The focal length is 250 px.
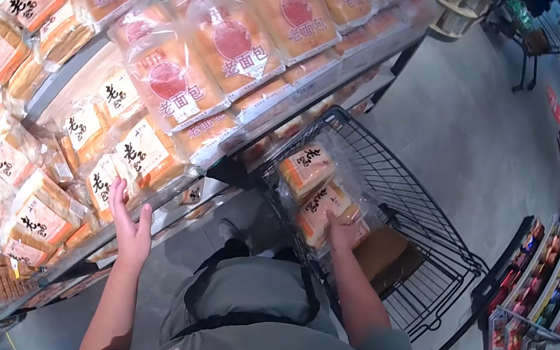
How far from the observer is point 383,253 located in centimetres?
77.3

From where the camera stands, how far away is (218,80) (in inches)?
17.08

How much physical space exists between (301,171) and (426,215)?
0.47 m

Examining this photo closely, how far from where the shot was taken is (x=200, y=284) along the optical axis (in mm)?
399

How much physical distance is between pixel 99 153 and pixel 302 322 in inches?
26.98

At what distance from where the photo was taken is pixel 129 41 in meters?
0.42

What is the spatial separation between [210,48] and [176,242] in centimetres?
139.2

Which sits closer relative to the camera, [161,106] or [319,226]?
[161,106]

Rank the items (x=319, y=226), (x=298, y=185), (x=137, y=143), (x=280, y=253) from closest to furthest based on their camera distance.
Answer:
(x=137, y=143) → (x=319, y=226) → (x=298, y=185) → (x=280, y=253)

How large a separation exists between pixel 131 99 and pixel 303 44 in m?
0.47

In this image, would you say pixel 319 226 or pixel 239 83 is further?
pixel 319 226

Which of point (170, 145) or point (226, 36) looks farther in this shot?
point (170, 145)

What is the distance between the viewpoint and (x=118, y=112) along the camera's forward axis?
568mm

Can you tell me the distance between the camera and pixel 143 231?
0.38m

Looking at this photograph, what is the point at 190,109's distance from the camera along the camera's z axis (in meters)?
0.44

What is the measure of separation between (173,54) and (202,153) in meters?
0.22

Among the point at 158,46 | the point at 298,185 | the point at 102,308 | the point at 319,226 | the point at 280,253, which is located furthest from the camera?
the point at 280,253

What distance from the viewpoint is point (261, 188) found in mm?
728

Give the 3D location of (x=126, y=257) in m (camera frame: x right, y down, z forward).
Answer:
(-0.263, 0.147, 0.357)

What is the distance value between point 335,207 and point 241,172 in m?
0.41

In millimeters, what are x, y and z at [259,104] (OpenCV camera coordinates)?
(-42, -155, 532)

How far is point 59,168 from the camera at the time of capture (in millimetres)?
517

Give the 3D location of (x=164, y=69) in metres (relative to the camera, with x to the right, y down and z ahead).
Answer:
(-0.201, -0.197, 0.390)
